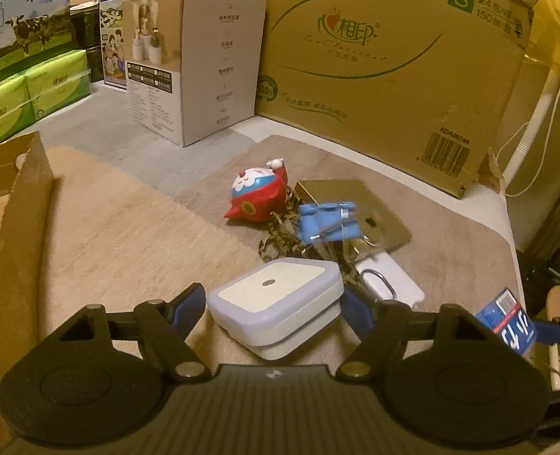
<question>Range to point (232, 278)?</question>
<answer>203 mm</answer>
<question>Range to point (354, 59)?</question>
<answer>282 mm</answer>
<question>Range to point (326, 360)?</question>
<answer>170 mm</answer>
